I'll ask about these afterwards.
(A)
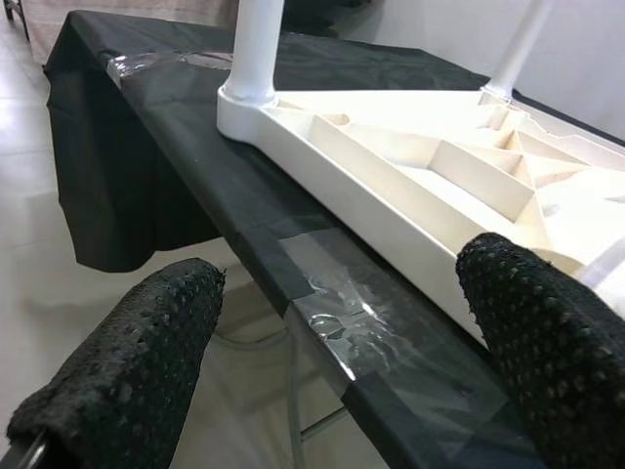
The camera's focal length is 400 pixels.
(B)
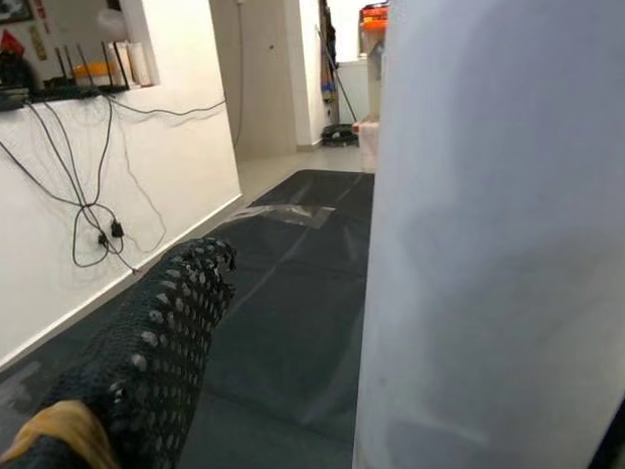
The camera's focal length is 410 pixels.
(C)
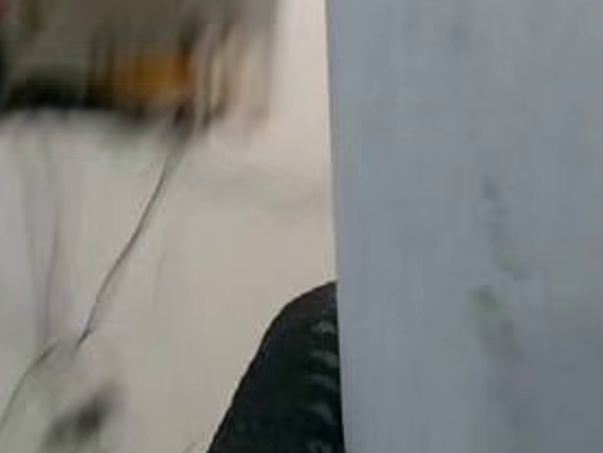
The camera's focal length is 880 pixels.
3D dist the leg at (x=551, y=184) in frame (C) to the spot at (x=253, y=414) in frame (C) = 3.0 centimetres
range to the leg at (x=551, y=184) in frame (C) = 5.5 centimetres
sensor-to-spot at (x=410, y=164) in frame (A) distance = 36.8 centimetres
